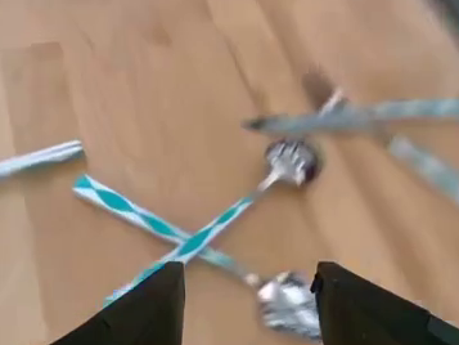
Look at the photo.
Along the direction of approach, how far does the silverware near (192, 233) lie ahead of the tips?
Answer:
168 millimeters
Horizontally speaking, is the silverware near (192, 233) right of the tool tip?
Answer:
No
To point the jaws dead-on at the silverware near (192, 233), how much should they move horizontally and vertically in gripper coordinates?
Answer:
29 millimeters left, then 60 millimeters down
